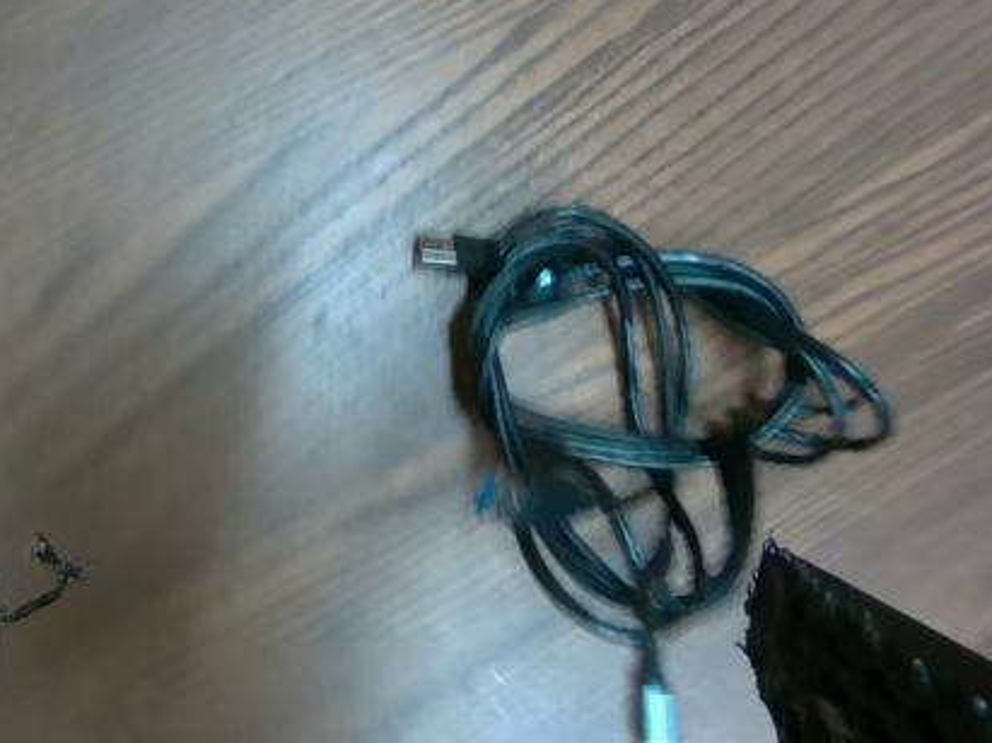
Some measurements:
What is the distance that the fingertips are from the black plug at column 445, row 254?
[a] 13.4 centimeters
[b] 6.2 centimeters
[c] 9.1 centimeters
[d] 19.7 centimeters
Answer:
[d]
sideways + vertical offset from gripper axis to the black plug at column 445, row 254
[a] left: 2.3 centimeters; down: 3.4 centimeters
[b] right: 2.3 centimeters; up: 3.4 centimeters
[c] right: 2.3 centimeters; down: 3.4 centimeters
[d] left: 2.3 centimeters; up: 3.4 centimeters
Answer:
[c]
